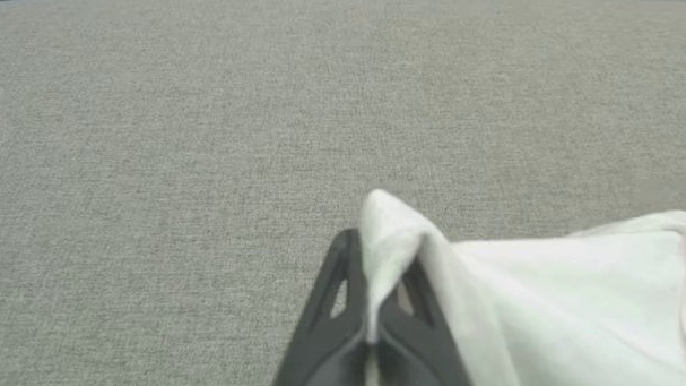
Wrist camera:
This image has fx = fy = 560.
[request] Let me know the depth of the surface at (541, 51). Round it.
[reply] 13 inches
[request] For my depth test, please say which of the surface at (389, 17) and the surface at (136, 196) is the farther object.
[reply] The surface at (389, 17)
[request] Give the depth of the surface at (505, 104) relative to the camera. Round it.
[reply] 11 inches
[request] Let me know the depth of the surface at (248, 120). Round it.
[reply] 11 inches
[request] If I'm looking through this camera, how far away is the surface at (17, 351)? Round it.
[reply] 7 inches
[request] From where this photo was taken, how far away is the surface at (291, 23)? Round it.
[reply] 14 inches
